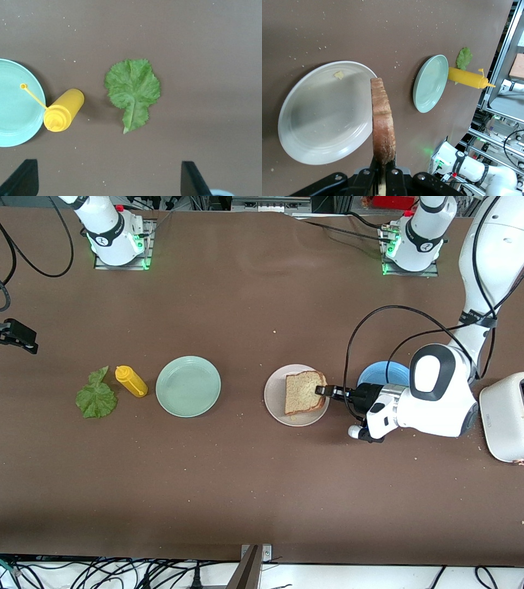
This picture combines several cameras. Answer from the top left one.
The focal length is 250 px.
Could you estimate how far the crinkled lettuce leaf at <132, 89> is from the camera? Looks like 53.6 cm.
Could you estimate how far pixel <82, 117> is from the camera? Looks like 56.3 cm.
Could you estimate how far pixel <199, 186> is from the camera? Looks like 12.2 cm.
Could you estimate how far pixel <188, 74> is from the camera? Looks like 54.1 cm.
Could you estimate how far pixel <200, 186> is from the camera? Looks like 12.2 cm.
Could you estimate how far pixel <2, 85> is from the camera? Looks like 53.6 cm.
